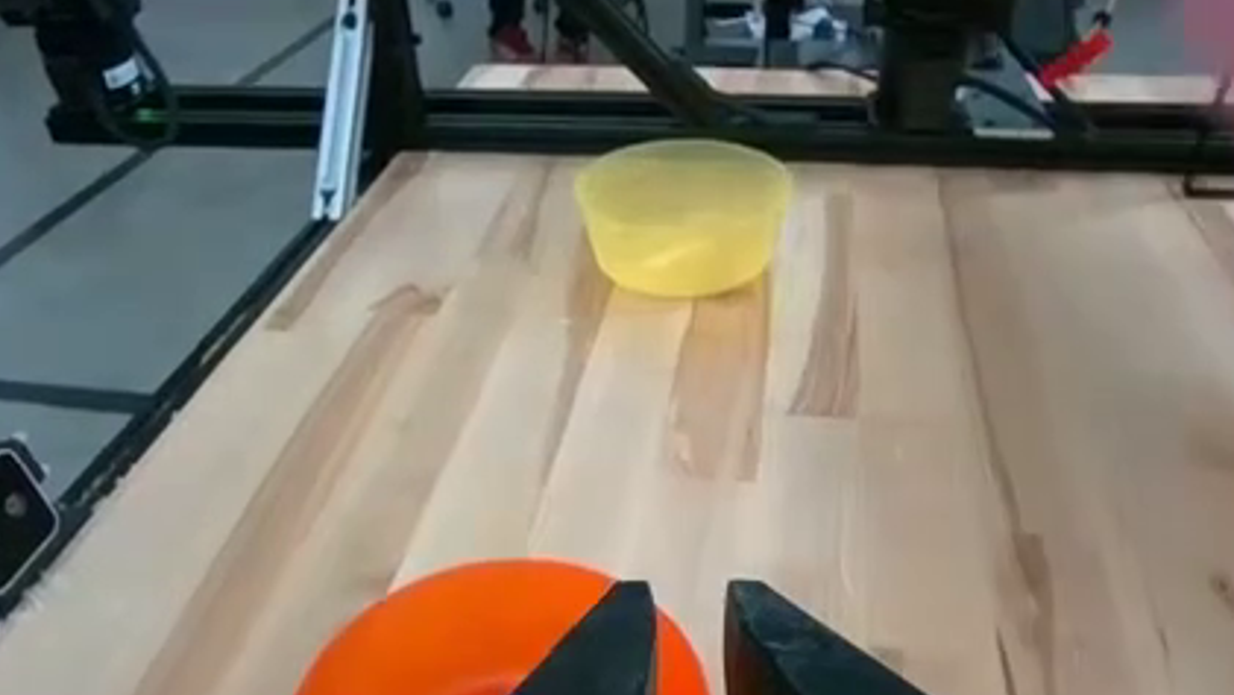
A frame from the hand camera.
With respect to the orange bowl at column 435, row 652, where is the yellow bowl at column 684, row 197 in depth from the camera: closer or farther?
farther
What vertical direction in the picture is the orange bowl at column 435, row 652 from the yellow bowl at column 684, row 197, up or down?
down
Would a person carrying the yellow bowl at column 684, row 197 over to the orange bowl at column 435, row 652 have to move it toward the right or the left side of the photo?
left
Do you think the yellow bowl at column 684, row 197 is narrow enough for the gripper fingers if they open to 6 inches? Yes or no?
yes
